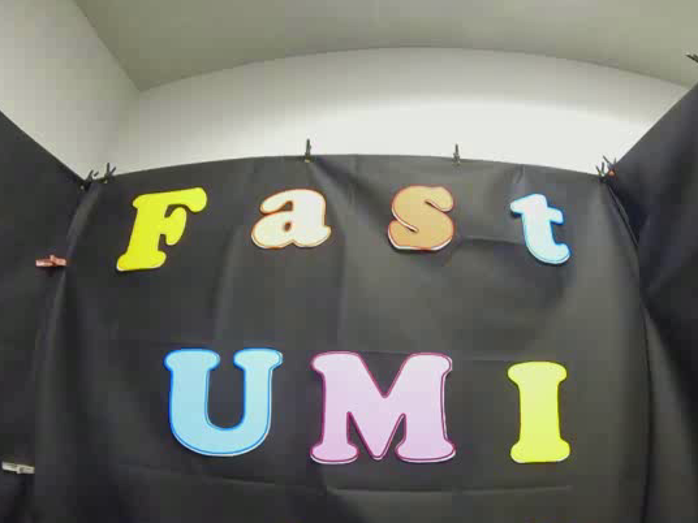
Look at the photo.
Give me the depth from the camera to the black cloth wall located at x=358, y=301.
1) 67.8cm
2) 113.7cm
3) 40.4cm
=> 2
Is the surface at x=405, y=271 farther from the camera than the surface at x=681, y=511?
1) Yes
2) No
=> 1
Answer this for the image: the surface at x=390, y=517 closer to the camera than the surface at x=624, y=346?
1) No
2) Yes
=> 2
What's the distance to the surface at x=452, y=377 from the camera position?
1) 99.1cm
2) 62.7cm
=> 1
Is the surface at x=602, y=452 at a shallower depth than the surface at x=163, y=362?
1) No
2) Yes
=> 2
